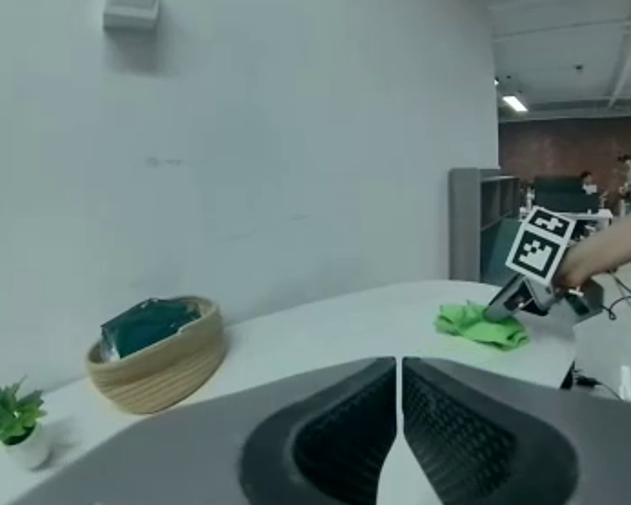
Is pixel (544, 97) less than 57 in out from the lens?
nope
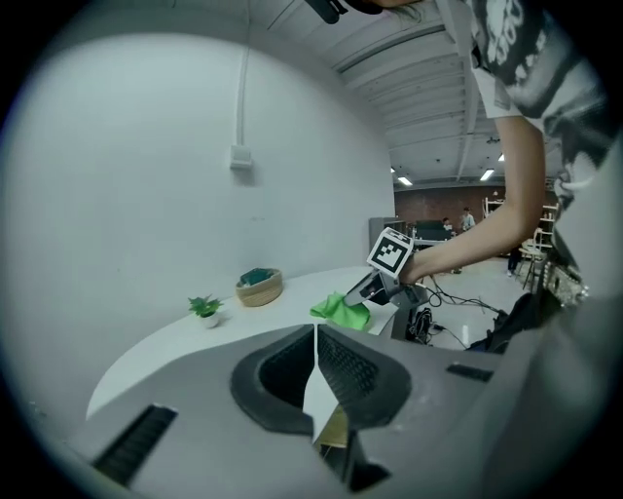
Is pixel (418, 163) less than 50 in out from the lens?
nope
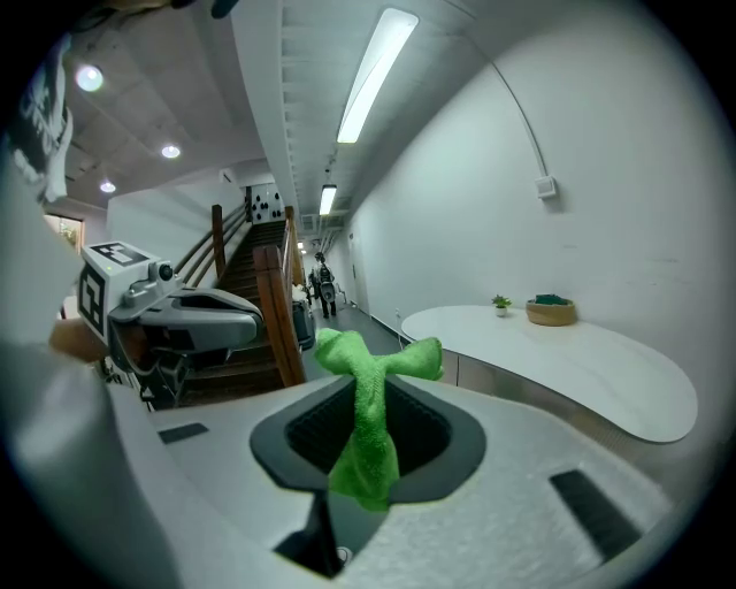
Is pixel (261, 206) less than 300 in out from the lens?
yep
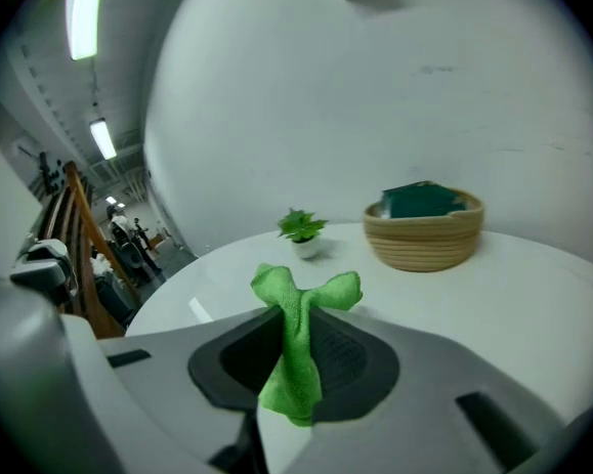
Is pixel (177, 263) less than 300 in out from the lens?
yep
